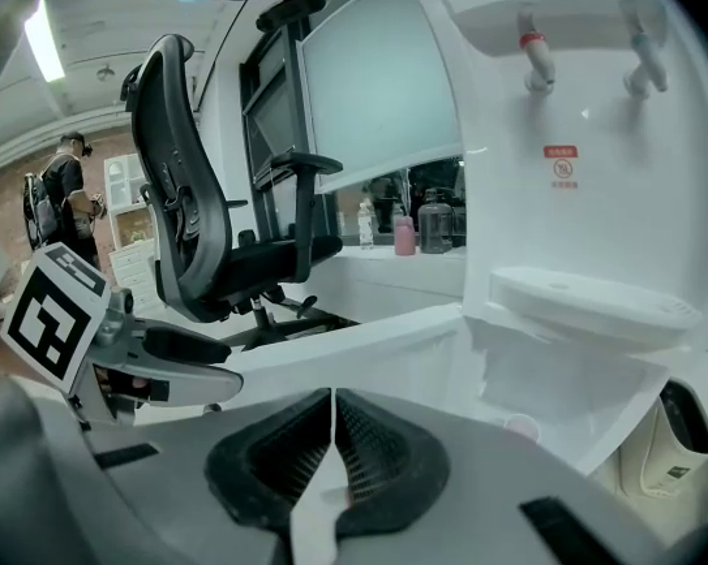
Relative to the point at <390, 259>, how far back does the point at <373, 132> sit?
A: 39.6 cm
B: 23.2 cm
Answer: B
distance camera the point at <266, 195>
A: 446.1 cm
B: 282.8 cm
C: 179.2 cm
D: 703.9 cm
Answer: C
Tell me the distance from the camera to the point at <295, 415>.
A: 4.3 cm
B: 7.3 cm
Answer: B
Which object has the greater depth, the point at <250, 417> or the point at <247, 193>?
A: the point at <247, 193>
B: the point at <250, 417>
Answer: A
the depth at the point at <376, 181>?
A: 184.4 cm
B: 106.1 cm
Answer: B
